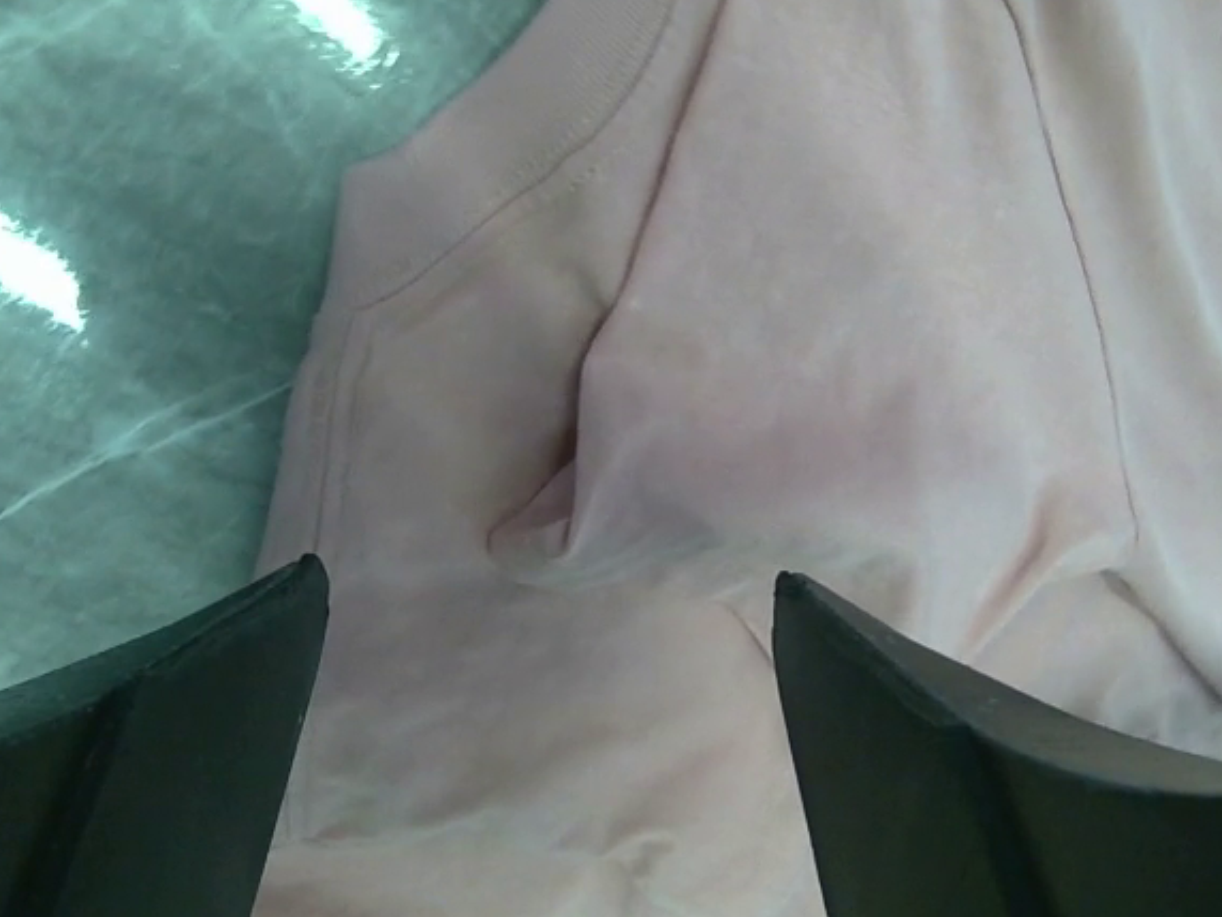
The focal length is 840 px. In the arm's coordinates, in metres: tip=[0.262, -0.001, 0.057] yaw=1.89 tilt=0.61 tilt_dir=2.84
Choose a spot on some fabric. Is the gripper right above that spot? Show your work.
Fabric: at (847, 276)
Where the gripper would land: (476, 488)
Gap right in the image ~ 0.092 m
Gap up in the image ~ 0.043 m
Image right, in the arm's axes = (cos(yaw), sin(yaw)) = (cos(1.89), sin(1.89)) = (-0.314, 0.949)
Image up, in the arm's axes = (-sin(yaw), cos(yaw)) = (-0.949, -0.314)
Move = gap right * image right + gap up * image up = 0.092 * (-0.314, 0.949) + 0.043 * (-0.949, -0.314) = (-0.070, 0.074) m
New position = tip + move = (0.262, -0.001) + (-0.070, 0.074) = (0.192, 0.073) m
Distance to move = sqrt((-0.070)**2 + 0.074**2) = 0.102 m
Lined up (within 0.02 m)? 0.102 >= 0.02, so no
